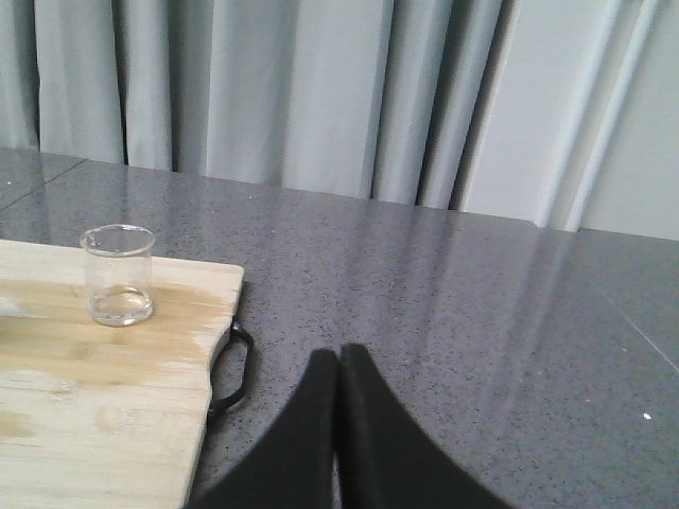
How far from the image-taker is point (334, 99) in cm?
73.1

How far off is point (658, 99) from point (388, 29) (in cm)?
38.7

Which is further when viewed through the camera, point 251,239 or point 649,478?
point 251,239

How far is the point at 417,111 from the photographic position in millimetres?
733

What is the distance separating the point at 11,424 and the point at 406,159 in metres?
0.595

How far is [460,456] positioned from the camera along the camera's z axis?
33.1cm

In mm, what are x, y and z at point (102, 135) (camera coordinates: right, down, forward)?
(-341, -153, 740)

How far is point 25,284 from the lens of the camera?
16.07 inches

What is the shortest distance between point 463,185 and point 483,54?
0.186 meters

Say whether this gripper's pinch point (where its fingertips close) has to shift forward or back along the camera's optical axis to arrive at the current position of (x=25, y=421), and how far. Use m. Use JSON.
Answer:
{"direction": "forward", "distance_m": 0.166}

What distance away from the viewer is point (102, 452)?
272mm

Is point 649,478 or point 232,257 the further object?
point 232,257

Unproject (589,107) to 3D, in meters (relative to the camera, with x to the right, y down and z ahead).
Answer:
(0.339, -0.187, 0.722)

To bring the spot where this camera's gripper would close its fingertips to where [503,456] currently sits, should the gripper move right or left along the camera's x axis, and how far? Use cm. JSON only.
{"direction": "right", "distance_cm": 10.2}

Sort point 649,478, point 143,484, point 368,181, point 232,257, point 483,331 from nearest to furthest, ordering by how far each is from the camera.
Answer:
point 143,484
point 649,478
point 483,331
point 232,257
point 368,181

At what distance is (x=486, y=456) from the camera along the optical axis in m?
0.335

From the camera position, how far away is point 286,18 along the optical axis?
2.305ft

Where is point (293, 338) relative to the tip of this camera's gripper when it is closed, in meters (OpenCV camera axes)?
(-0.042, 0.046, 0.305)

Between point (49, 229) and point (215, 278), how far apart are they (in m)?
0.210

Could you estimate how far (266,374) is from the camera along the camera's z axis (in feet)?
1.230

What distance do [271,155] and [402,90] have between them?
0.211 meters

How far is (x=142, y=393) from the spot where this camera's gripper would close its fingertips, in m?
0.239

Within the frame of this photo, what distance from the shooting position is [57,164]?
709 mm

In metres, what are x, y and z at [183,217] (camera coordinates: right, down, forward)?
(-0.189, -0.030, 0.613)

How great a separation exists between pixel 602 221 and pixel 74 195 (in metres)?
0.734

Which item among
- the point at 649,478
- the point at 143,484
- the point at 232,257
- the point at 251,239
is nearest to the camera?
the point at 143,484

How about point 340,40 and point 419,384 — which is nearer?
point 419,384
